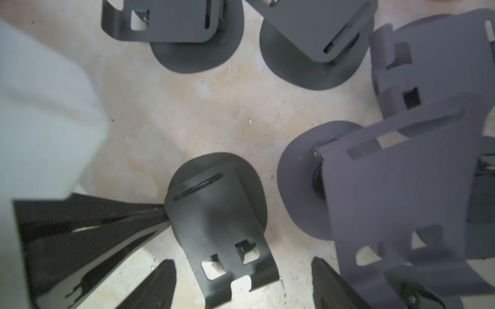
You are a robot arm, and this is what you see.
Before approaching the dark phone stand seen at [214, 209], the arm must first move 0.9 inches left and 0.2 inches up.
The remaining forward travel before the fingers are even with the dark phone stand seen at [214, 209] is 1.4 inches.
